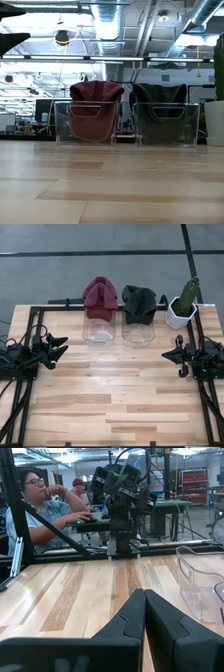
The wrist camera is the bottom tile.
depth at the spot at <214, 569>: 23.1 inches
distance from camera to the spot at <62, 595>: 20.5 inches
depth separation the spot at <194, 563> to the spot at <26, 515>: 5.7 inches
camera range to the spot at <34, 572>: 27.4 inches
